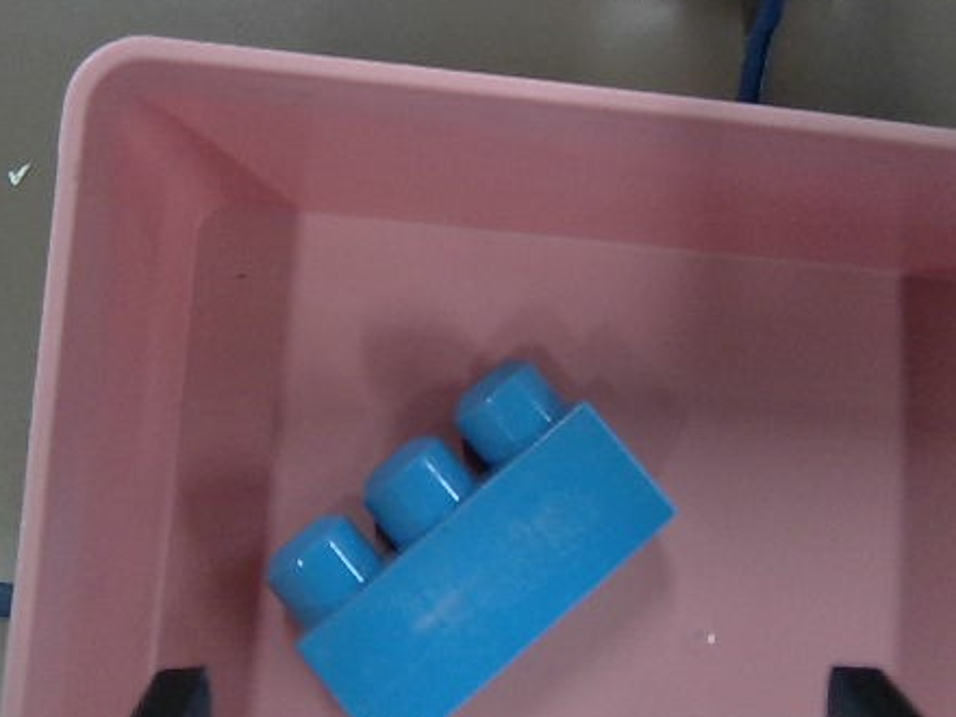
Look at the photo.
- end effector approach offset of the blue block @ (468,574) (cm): 8.9
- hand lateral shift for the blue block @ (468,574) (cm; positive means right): -0.8
